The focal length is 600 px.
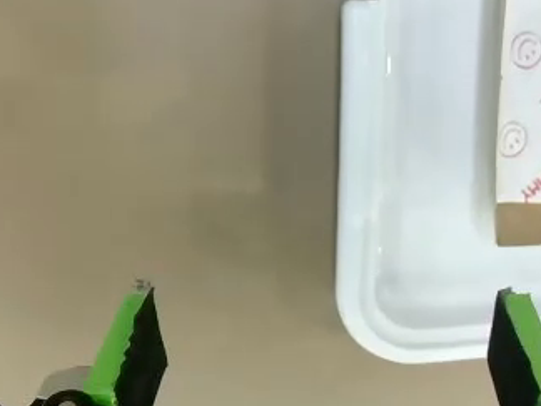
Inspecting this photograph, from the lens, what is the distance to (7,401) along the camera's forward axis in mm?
348

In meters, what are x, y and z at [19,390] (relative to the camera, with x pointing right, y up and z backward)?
(-0.156, -0.119, -0.345)

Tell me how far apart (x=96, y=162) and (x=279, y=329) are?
0.132m

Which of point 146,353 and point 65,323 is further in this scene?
point 65,323

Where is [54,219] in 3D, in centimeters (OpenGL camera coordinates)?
(-11.3, -1.0, -30.5)

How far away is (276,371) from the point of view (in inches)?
13.31

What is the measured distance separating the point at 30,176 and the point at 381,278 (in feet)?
0.613

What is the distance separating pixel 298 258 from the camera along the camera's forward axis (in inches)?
12.30

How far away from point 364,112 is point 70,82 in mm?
141

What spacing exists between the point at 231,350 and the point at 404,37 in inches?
7.50

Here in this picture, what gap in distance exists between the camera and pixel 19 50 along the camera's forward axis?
274 millimetres

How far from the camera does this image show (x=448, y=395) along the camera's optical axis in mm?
347

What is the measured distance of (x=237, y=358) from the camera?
335 millimetres

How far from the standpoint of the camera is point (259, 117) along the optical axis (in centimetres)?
28.7

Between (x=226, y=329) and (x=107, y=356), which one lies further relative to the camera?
(x=226, y=329)

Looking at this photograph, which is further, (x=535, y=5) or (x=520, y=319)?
(x=535, y=5)

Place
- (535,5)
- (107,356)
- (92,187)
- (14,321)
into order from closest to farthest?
(107,356) < (535,5) < (92,187) < (14,321)

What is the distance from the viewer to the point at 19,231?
12.09 inches

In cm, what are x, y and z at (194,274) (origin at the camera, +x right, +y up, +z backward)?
(-4.0, -3.8, -31.6)

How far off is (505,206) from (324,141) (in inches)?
3.87

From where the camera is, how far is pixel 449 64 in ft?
0.882

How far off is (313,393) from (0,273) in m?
0.190

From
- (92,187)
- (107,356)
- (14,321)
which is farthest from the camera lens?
(14,321)
